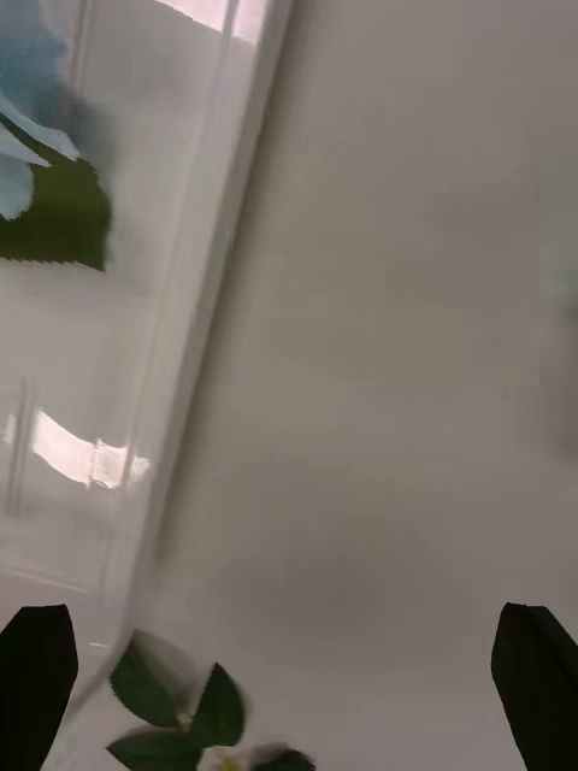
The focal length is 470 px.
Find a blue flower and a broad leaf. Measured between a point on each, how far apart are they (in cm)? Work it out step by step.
Blue flower: pixel (29, 57), depth ≈ 18.5 cm
Broad leaf: pixel (222, 713), depth ≈ 28.4 cm
Gap in the image plane ≈ 33.6 cm
Depth gap = 28.4 - 18.5 = 9.9 cm
Straight-line distance = √(gap in the image plane² + depth gap²) = √(33.6² + 9.9²) = 35.0 cm
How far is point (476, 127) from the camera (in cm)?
19.9
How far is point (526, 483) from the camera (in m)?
0.25
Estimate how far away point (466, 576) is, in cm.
26.2
